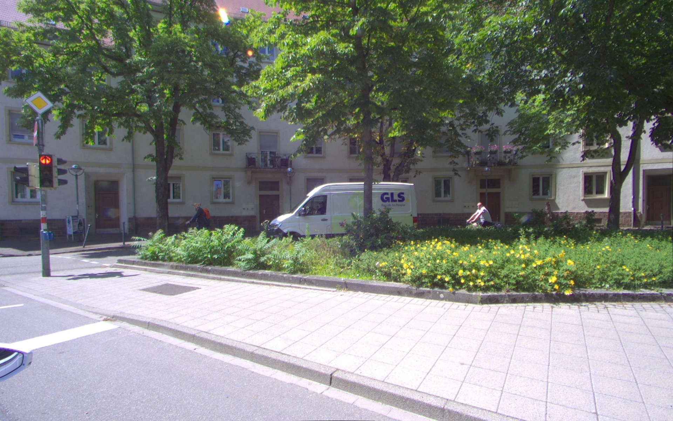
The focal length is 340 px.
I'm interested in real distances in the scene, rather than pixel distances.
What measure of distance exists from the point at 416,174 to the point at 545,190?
28.3ft

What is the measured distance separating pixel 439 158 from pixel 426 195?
2.64 meters

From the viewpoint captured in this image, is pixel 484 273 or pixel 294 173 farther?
pixel 294 173

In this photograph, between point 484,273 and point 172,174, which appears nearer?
point 484,273

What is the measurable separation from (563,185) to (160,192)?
24378 mm

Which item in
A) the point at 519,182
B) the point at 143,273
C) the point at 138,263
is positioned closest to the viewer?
the point at 143,273

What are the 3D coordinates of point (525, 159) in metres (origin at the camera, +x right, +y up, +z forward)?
(12.64, 3.70, 23.07)

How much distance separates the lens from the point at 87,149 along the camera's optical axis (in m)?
19.4

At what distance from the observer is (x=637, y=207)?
21084 mm

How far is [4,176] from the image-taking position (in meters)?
17.6

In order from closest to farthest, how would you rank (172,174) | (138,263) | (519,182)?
(138,263) → (172,174) → (519,182)

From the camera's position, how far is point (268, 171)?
22556 mm

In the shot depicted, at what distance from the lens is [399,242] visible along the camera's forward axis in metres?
7.79

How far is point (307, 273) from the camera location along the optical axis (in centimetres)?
697

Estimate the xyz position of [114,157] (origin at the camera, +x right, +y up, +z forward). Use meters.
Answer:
(-12.96, 3.34, 20.06)

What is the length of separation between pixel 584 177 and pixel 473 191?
6771 millimetres

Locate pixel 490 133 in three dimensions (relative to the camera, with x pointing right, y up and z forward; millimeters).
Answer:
(4109, 2146, 9235)

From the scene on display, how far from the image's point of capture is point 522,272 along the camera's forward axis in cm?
497

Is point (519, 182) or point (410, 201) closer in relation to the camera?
point (410, 201)

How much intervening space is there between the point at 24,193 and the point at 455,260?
2270 centimetres

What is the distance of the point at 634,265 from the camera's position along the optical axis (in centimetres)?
511

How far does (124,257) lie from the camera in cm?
1194

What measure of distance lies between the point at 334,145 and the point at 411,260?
1920cm
